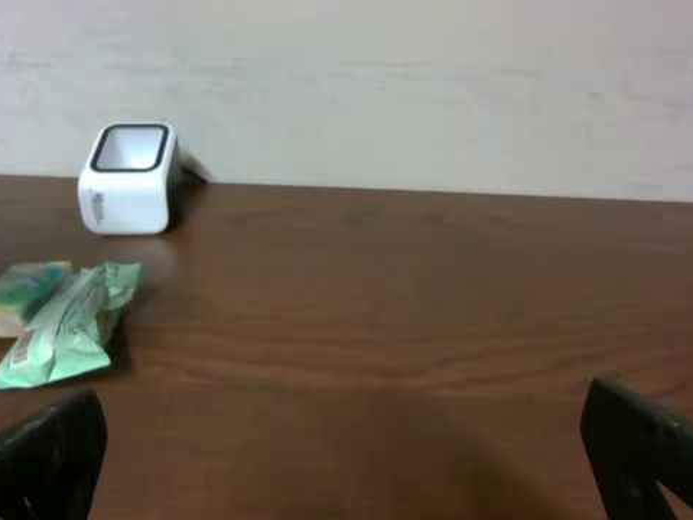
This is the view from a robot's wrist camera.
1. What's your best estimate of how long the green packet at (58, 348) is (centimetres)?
10.3
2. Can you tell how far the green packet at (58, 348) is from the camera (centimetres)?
29.8
